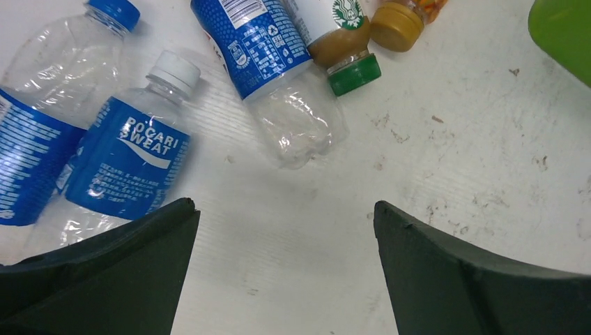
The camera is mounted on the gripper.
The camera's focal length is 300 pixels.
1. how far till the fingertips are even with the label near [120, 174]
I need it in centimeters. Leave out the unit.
3.6
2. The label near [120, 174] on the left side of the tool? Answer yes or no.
Yes
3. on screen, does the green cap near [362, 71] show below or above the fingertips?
Above
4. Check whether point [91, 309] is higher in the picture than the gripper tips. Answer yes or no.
No
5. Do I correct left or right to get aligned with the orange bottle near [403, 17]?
right
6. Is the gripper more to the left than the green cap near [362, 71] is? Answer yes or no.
Yes
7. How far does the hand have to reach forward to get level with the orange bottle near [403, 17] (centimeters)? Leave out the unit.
15.3
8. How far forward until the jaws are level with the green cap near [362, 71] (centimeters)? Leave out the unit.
11.6
